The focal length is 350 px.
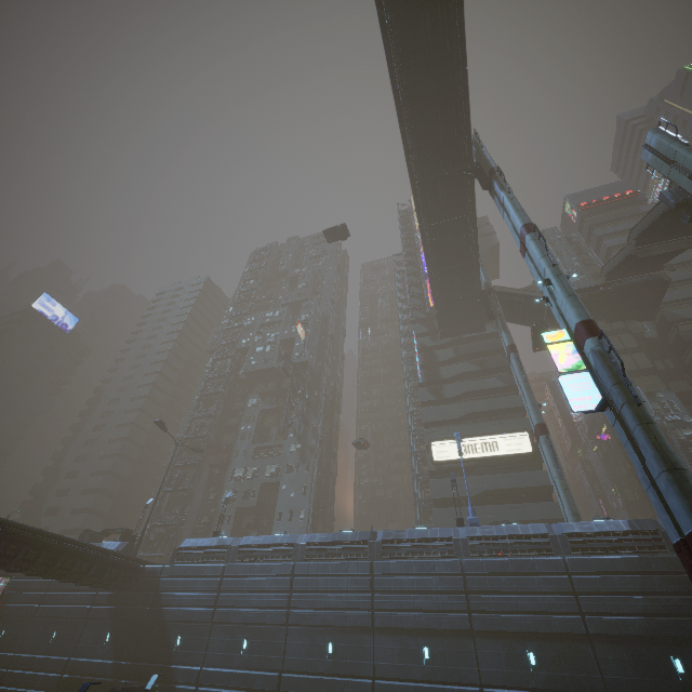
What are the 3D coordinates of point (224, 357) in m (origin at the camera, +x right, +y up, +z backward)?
(-22.49, -2.10, -63.97)

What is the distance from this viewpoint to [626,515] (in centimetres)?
4453

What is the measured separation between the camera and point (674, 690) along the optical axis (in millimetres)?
16625

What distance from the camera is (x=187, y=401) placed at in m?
78.0

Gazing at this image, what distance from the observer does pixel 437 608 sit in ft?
69.9

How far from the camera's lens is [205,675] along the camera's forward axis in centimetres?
2292

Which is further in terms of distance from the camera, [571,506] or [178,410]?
[178,410]

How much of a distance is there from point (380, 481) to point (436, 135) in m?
58.4

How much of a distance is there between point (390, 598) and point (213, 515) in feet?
106

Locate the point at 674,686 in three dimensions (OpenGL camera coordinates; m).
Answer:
(15.86, -16.43, -16.72)

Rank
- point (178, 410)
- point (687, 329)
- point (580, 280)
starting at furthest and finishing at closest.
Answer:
point (178, 410)
point (580, 280)
point (687, 329)

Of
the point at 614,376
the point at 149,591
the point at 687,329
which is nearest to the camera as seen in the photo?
the point at 614,376

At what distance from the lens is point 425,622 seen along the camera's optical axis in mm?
21062

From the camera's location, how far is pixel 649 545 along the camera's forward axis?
20406 millimetres

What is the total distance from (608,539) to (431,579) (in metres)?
11.1

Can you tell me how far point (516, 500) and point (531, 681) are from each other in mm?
18536

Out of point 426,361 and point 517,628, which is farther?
point 426,361

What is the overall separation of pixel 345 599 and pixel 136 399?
62283 millimetres

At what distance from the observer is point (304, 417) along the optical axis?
50.7m

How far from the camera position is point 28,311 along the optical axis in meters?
78.8

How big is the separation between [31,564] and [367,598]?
21798mm

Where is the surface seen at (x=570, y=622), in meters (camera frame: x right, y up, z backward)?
(12.37, -15.23, -19.08)

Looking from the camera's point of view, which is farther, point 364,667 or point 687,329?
point 687,329
